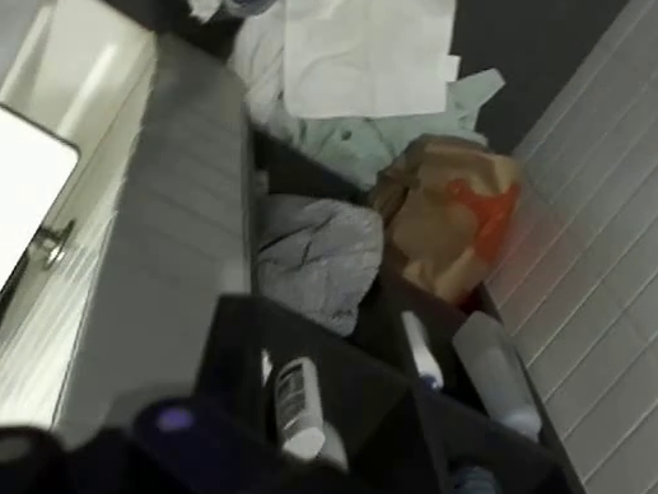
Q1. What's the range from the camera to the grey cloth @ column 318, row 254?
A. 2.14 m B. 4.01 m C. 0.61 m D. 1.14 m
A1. D

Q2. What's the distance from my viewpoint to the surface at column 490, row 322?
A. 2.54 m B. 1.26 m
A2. B

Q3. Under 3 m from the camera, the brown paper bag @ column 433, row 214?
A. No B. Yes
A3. B

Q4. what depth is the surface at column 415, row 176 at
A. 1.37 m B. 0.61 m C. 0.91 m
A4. A

